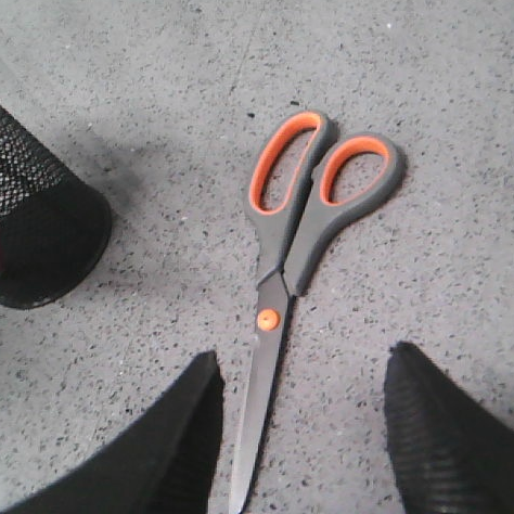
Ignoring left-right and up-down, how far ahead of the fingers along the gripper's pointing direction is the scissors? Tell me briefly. 146 mm ahead.
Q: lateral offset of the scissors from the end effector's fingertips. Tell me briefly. Roughly 3 mm to the left for the scissors.
